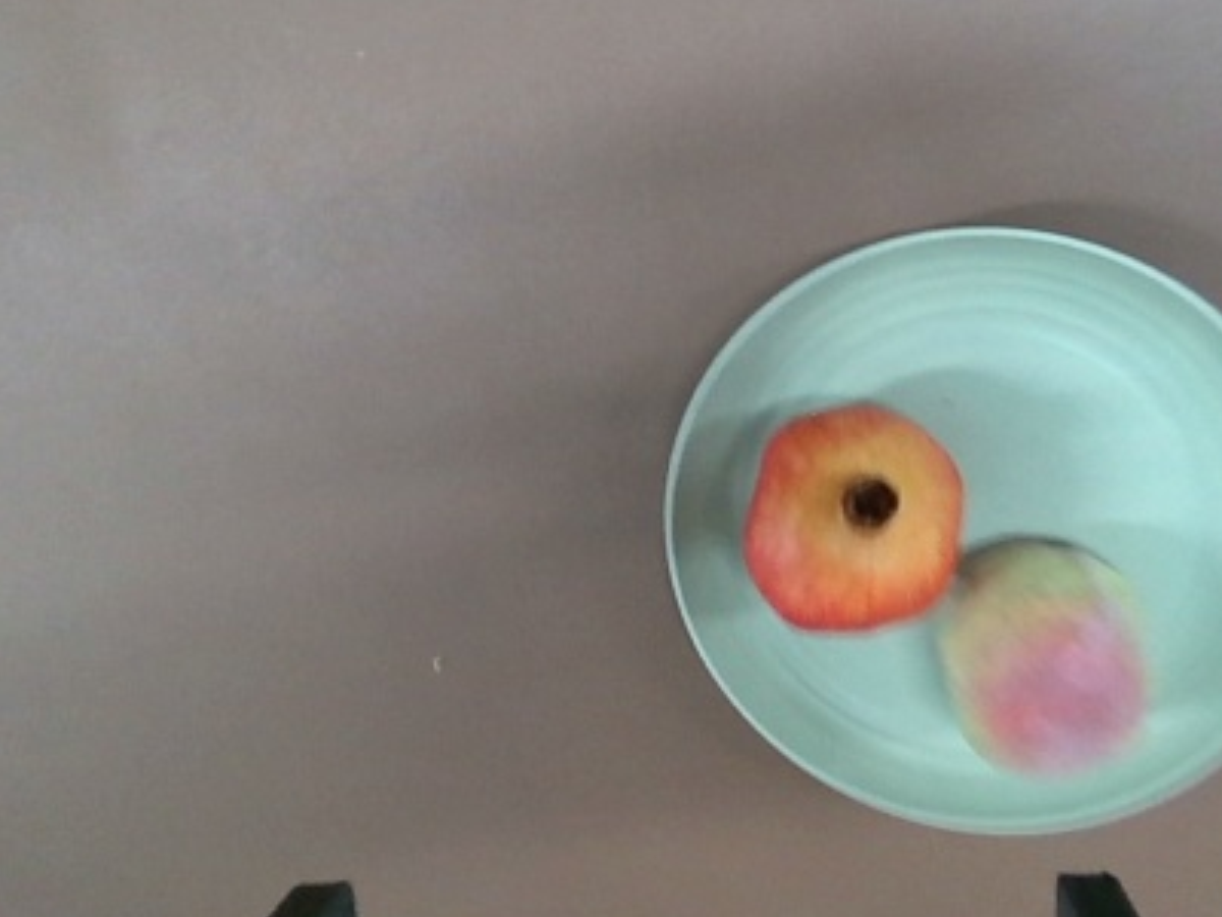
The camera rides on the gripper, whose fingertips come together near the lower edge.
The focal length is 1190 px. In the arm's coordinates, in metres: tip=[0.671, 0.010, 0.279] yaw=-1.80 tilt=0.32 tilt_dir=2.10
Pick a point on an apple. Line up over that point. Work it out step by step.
Apple: at (856, 499)
Going straight down, the gripper lands at: (913, 419)
Offset right in the image ≈ -0.013 m
Offset up in the image ≈ -0.017 m
Image right, in the arm's axes = (cos(yaw), sin(yaw)) = (cos(-1.80), sin(-1.80)) = (-0.227, -0.974)
Image up, in the arm's axes = (-sin(yaw), cos(yaw)) = (0.974, -0.227)
Move = offset right * image right + offset up * image up = -0.013 * (-0.227, -0.974) + (-0.017) * (0.974, -0.227) = (-0.014, 0.017) m
Target = tip + move = (0.671, 0.010) + (-0.014, 0.017) = (0.657, 0.027) m
Distance to move = sqrt((-0.014)^2 + 0.017^2) = 0.022 m
Lined up to begin with (within 0.02 m)? 0.022 >= 0.02, so no
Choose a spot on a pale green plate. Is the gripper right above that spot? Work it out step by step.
Pale green plate: at (1107, 417)
Going straight down, the gripper lands at: (913, 419)
Offset right in the image ≈ 0.062 m
Offset up in the image ≈ -0.006 m
Image right, in the arm's axes = (cos(yaw), sin(yaw)) = (cos(-1.80), sin(-1.80)) = (-0.227, -0.974)
Image up, in the arm's axes = (-sin(yaw), cos(yaw)) = (0.974, -0.227)
Move = offset right * image right + offset up * image up = 0.062 * (-0.227, -0.974) + (-0.006) * (0.974, -0.227) = (-0.020, -0.059) m
Target = tip + move = (0.671, 0.010) + (-0.020, -0.059) = (0.651, -0.049) m
Distance to move = sqrt((-0.020)^2 + (-0.059)^2) = 0.062 m
Lined up (within 0.02 m)? 0.062 >= 0.02, so no
